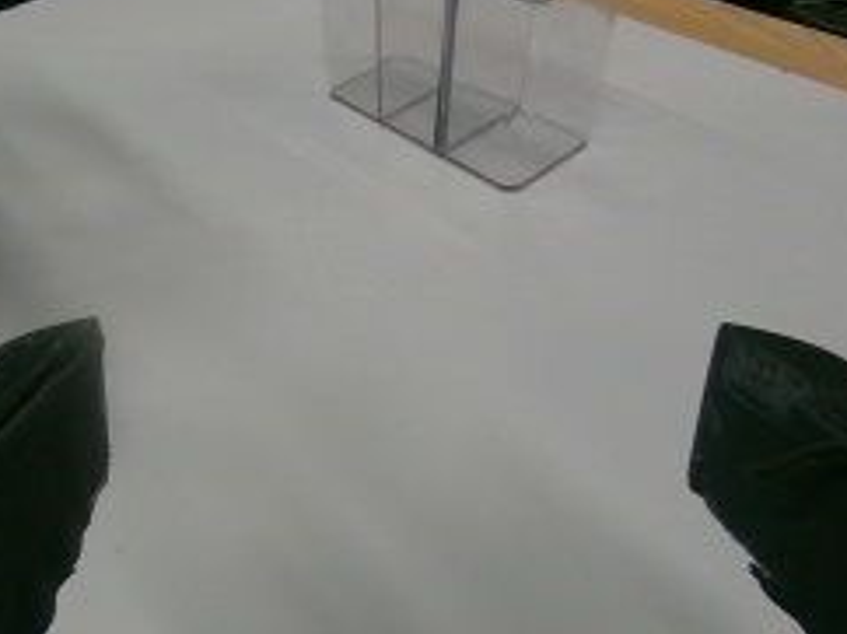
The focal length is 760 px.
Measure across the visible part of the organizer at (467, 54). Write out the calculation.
Real size: about 13.3 cm
Opposite edges: (327, 49), (607, 49)
Apparent size = 607 - 327 = 280 px
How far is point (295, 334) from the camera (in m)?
0.285
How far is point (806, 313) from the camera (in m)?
0.274
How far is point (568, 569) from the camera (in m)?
0.216
